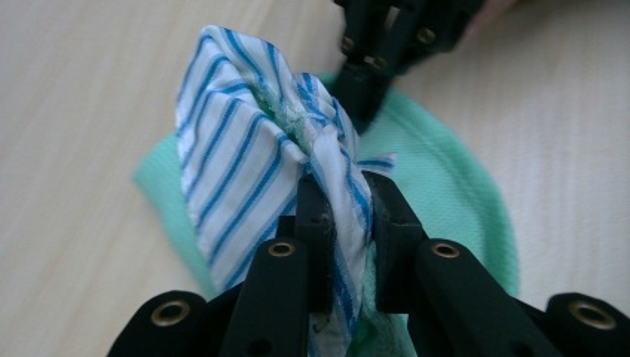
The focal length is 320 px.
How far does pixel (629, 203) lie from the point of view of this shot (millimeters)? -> 147 millimeters
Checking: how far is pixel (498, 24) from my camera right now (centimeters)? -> 19.6 centimeters
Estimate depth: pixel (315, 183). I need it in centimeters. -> 9.3 centimeters
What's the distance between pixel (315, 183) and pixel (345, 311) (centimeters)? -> 3.5 centimeters
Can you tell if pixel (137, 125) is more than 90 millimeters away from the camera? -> yep
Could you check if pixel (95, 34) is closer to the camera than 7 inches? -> nope
